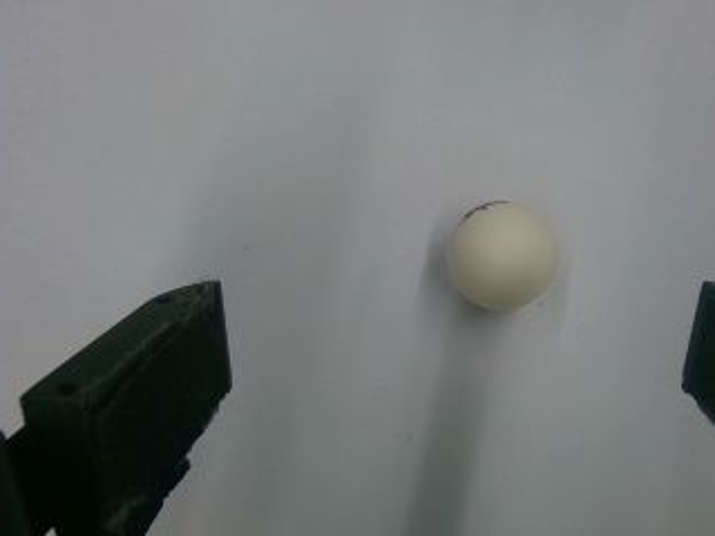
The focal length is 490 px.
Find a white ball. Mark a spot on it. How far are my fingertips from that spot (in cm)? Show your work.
Where the fingertips would meet: at (457, 296), depth ≈ 11.2 cm
White ball: at (503, 249), depth ≈ 16.4 cm
Ahead = object depth − fingertip depth = 16.4 − 11.2 = 5.2 cm
Right of the fingertips ≈ 2.1 cm
Down from the fingertips ≈ -1.3 cm
Total distance = √(ahead² + right² + down²) = √(5.2² + 2.1² + (-1.3)²) = 5.8 cm
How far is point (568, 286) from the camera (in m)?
0.20
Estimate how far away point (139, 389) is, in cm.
6.1
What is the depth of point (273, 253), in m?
0.21
